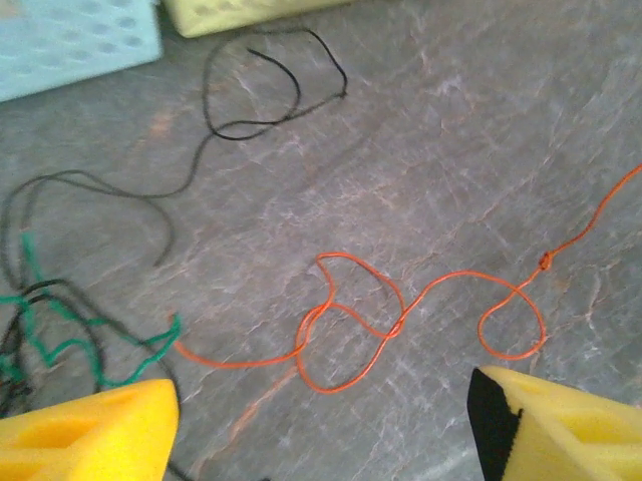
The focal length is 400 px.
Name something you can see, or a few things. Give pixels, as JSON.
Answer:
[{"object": "black cable", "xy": [239, 137]}, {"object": "green cable", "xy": [93, 360]}, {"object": "red-orange cable", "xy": [395, 330]}]

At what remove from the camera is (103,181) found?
0.23m

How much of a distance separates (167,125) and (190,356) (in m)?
0.14

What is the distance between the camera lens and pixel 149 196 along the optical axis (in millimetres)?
227

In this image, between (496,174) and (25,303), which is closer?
(25,303)

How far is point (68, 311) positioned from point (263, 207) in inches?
4.73

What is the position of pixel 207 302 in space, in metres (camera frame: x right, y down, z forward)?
(-0.062, 0.034, 0.224)

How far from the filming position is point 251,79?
26.2 cm

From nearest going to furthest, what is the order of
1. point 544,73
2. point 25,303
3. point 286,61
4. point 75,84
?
point 25,303 < point 75,84 < point 286,61 < point 544,73

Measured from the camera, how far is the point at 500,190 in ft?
0.91

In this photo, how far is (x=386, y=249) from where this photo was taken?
252mm

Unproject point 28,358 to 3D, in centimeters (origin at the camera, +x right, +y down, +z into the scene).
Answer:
(-14.7, 6.0, 20.0)

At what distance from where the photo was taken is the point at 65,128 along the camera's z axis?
23.1 cm

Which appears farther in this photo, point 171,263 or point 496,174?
point 496,174

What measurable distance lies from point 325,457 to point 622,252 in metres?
0.26

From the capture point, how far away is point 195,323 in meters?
0.22

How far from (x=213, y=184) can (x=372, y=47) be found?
156mm

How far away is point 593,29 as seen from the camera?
33.5 cm
